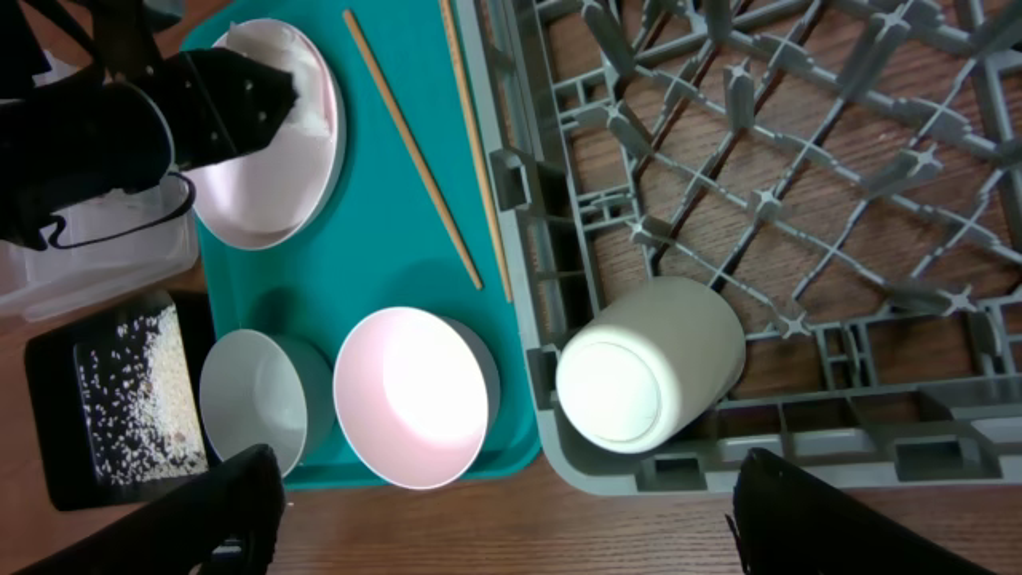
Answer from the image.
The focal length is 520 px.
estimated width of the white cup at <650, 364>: 5.7 centimetres
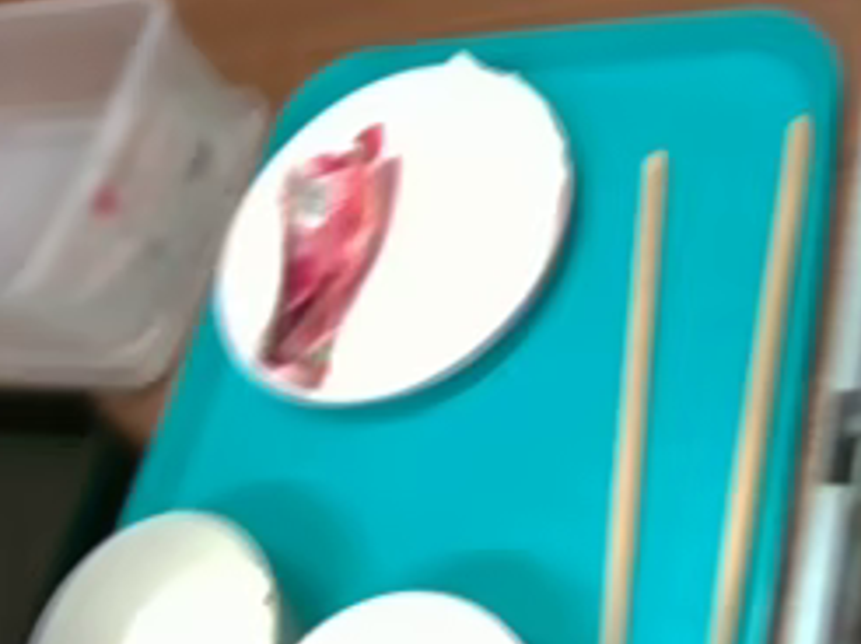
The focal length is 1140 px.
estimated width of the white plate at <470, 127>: 18.5 centimetres
